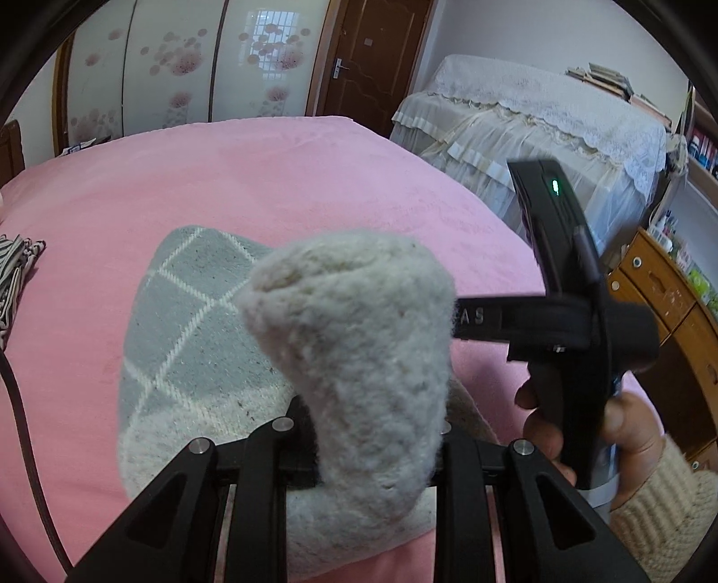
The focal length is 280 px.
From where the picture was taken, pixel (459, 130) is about 110.7 cm away.
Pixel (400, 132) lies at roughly 163.6 cm from the camera.
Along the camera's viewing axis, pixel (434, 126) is 130.9 cm out.
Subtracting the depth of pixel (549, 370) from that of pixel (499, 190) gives 89.7 cm.
